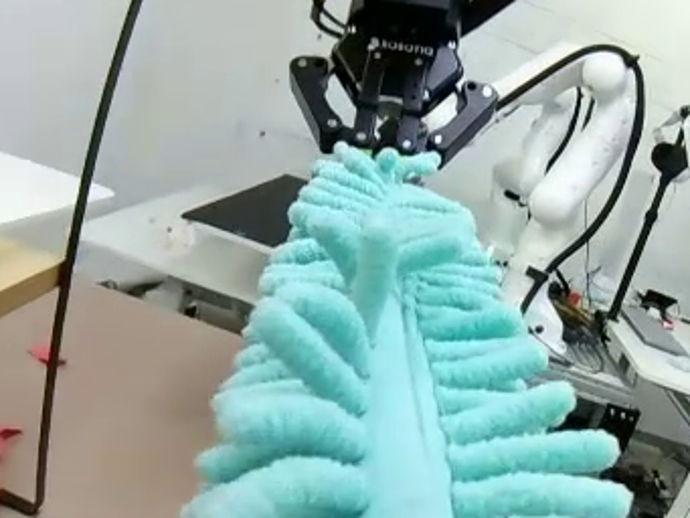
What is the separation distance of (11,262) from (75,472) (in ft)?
0.62

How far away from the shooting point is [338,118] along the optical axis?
43.1 centimetres

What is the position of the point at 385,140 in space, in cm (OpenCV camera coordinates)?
(2.2, -6.8, 41.9)

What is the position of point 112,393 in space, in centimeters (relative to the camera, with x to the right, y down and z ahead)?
(-19.1, 10.6, 57.2)

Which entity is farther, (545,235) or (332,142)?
(545,235)

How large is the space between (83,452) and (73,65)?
221.7 cm

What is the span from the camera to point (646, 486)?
277.6 cm

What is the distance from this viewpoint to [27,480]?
43.0 cm

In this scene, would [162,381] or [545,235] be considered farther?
[545,235]

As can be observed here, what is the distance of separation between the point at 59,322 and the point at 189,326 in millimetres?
397

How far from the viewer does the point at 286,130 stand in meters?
3.10

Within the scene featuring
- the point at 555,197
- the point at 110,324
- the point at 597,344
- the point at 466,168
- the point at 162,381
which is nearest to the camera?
the point at 162,381

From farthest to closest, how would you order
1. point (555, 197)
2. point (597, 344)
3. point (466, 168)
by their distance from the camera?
1. point (466, 168)
2. point (597, 344)
3. point (555, 197)

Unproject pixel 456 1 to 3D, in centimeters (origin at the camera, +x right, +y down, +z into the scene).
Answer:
(6.6, -16.2, 43.5)

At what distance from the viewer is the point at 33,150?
2.32 m

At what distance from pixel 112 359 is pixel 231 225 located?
1.02 metres

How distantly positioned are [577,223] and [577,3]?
1.66 m

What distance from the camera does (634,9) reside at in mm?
2888

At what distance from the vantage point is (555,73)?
5.327 ft

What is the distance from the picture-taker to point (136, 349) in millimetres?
666

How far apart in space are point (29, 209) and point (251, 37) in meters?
2.14

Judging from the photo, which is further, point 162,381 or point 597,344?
point 597,344

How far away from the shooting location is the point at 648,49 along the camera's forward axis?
9.607 feet
